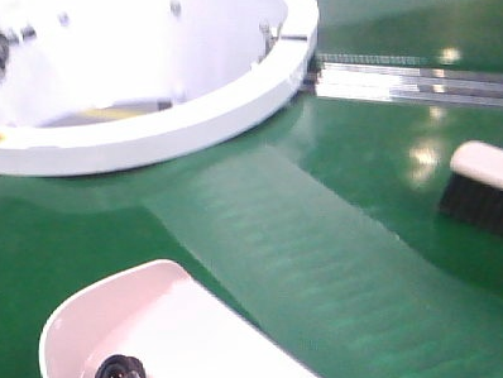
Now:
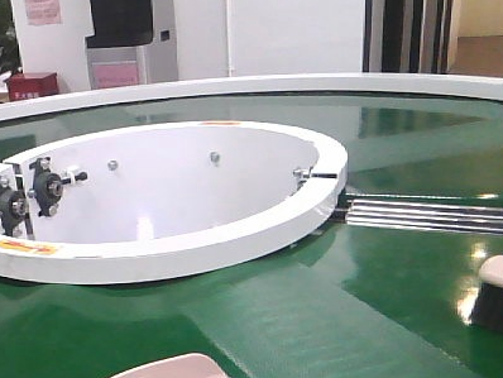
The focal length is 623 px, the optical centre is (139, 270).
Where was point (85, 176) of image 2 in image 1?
[33, 34]
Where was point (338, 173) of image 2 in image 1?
[308, 36]
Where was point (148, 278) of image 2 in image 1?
[108, 167]
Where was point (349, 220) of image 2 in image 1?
[318, 90]
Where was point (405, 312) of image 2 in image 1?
[371, 201]
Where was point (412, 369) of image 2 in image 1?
[376, 265]
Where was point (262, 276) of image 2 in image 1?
[227, 161]
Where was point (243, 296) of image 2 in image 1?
[208, 185]
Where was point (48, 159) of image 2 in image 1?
out of view
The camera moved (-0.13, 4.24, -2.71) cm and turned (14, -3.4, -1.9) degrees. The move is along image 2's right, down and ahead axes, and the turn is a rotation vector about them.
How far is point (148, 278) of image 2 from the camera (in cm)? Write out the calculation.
Match in image 1: (108, 167)
Lens distortion: small
Without the rotation = (108, 167) rotated by (-14, 3.4, 1.9) degrees = (146, 320)
Parallax in y = 320 - 278 = 42 px
Pixels from centre = 320 - 270 = 50 px
Depth = (focal length · move down - pixels from centre · move ahead) / parallax = (623 · 4.24 - 50 · (-2.71)) / 42 = (2641.52 - (-135.5)) / 42 = 2777.02 / 42 = 66.1 cm
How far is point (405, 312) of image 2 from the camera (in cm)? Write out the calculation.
Match in image 1: (371, 201)
Lens distortion: small
Without the rotation = (371, 201) rotated by (-14, 3.4, 1.9) degrees = (415, 363)
Parallax in y = 363 - 312 = 51 px
Pixels from centre = 363 - 270 = 93 px
Depth = (focal length · move down - pixels from centre · move ahead) / parallax = (623 · 4.24 - 93 · (-2.71)) / 51 = (2641.52 - (-252.03)) / 51 = 2893.55 / 51 = 56.7 cm
